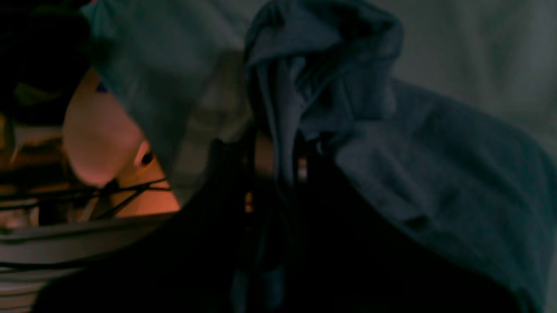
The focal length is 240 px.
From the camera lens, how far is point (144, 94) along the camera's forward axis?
285 millimetres

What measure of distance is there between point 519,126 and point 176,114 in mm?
277

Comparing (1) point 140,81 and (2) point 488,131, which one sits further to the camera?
(1) point 140,81

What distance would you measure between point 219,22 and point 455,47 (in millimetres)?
209

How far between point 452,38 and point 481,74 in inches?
1.16

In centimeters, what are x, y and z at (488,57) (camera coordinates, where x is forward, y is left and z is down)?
(14.1, -12.5, -6.0)

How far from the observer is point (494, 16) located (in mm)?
142

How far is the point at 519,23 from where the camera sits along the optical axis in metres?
0.136

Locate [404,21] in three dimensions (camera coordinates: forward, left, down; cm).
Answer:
(16.4, -8.7, -9.4)

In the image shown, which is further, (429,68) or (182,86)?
(182,86)

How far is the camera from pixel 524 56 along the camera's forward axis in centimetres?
13.3

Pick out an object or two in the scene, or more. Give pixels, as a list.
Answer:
- T-shirt (313, 78)

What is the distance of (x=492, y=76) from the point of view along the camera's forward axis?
0.139m

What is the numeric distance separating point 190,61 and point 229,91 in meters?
0.067

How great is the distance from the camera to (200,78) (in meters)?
0.246

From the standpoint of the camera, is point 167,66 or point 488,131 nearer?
point 488,131

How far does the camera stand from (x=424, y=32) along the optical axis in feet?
0.518

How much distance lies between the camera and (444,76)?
150 millimetres
